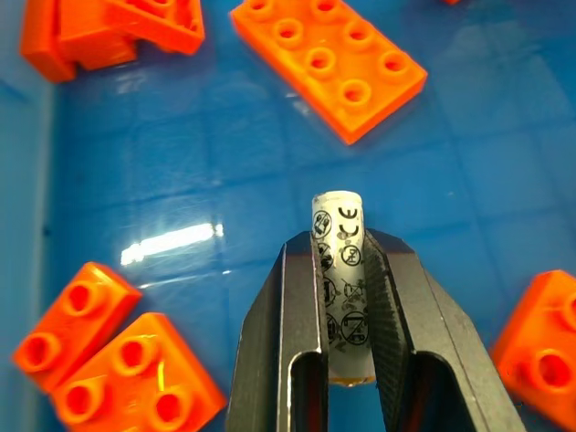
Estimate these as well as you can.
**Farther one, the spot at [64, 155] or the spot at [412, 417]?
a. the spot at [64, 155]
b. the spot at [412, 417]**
a

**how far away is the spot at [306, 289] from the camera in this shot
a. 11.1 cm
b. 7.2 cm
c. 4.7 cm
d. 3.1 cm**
b

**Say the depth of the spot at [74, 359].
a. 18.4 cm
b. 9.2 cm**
b

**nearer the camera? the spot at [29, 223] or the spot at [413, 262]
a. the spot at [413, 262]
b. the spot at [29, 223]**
a

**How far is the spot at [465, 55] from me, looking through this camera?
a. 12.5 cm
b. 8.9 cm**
a

